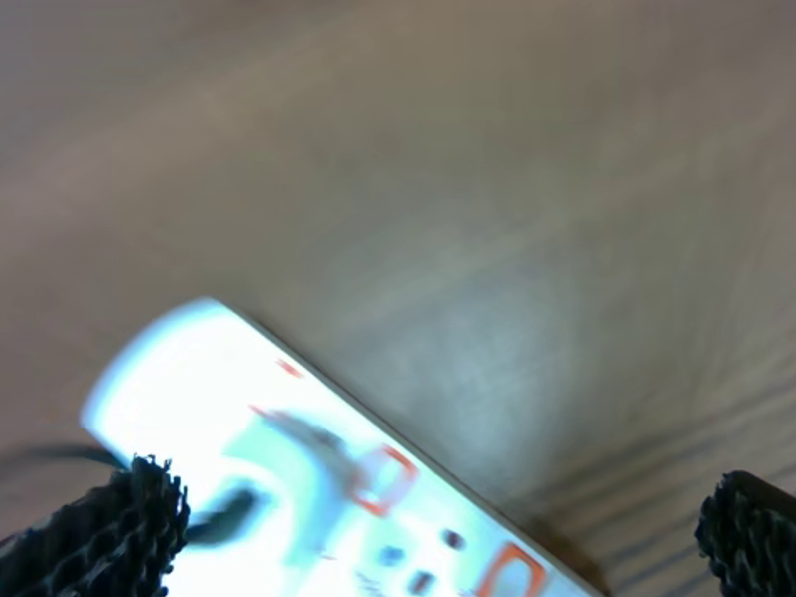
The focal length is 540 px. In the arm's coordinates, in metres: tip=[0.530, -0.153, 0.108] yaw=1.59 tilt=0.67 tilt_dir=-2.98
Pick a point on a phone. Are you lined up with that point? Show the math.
Phone: pixel (362, 527)
Spot straight below the gripper: (487, 458)
Error right in the picture ≈ -0.040 m
Error up in the picture ≈ -0.022 m
Picture right, in the arm's axes = (cos(yaw), sin(yaw)) = (cos(1.59), sin(1.59)) = (-0.019, 1.000)
Picture up, in the arm's axes = (-sin(yaw), cos(yaw)) = (-1.000, -0.019)
Move = error right × picture right + error up × picture up = -0.040 × (-0.019, 1.000) + (-0.022) × (-1.000, -0.019) = (0.023, -0.040) m
Goal = tip + move = (0.530, -0.153) + (0.023, -0.040) = (0.553, -0.193) m
Length of the move = √(0.023² + (-0.040)²) = 0.046 m
Lined up (within 0.02 m)? 0.046 ≥ 0.02, so no
